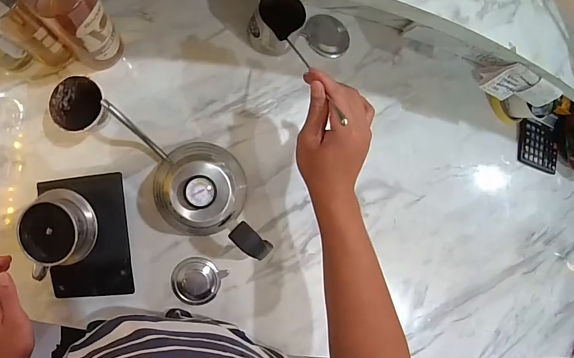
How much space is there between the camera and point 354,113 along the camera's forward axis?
0.41 metres

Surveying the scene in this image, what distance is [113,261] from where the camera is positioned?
0.51 m

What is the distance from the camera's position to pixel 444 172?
2.172 ft

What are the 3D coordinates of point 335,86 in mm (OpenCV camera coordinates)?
(53, -94, 397)

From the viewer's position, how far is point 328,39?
63.0 cm

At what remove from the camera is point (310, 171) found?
41.6 cm

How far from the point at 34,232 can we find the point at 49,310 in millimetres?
214

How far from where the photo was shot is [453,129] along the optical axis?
2.191 feet

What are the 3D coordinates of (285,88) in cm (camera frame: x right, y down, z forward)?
(0.3, -13.9, 60.2)

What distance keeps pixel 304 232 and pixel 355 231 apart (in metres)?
0.19

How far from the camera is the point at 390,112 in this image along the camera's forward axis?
0.64 metres

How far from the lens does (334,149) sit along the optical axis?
0.39 m

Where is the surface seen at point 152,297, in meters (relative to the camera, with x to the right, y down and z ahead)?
(-0.198, 0.178, 0.546)

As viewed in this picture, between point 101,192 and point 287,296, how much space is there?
1.061 feet

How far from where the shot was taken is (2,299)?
34.8 centimetres
